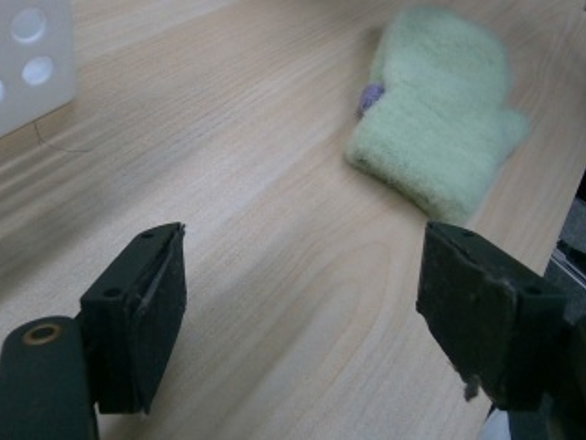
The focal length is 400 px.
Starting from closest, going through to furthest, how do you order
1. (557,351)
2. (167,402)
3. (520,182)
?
(557,351) < (167,402) < (520,182)

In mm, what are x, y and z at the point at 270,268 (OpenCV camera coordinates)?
(-8, 16, 131)

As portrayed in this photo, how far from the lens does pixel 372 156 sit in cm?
15.6

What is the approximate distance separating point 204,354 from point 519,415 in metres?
0.07

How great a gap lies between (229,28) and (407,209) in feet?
0.38

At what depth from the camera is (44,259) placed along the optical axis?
0.11m

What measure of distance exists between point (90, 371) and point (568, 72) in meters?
0.34

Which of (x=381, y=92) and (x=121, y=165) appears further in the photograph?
(x=381, y=92)

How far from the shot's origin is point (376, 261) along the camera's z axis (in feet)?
0.49

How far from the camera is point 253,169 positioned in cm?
14.7

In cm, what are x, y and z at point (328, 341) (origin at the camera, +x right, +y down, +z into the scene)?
(1.1, 3.8, 12.6)

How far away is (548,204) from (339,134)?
0.12m

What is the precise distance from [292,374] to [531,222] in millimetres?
144

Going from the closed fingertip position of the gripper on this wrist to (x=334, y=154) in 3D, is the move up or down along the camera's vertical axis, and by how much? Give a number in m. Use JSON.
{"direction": "up", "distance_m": 0.034}

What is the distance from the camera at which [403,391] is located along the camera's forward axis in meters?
0.13

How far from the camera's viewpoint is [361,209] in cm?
15.8

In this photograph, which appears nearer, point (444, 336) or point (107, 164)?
point (444, 336)

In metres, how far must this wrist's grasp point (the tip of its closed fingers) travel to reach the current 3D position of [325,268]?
0.03

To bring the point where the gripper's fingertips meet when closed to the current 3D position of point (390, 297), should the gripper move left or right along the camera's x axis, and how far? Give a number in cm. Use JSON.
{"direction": "right", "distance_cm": 3.0}

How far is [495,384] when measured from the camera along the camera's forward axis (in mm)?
70

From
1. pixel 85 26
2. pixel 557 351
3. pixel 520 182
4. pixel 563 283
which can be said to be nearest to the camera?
pixel 557 351

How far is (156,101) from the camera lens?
0.15 m

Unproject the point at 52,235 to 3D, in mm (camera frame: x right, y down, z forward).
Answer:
(-69, 4, 109)

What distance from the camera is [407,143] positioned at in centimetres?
15.7

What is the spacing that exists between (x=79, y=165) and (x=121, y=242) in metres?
0.03

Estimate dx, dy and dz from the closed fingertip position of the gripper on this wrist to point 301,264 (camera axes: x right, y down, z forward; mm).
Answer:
(-2, 9, 23)

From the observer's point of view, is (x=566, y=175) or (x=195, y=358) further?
(x=566, y=175)
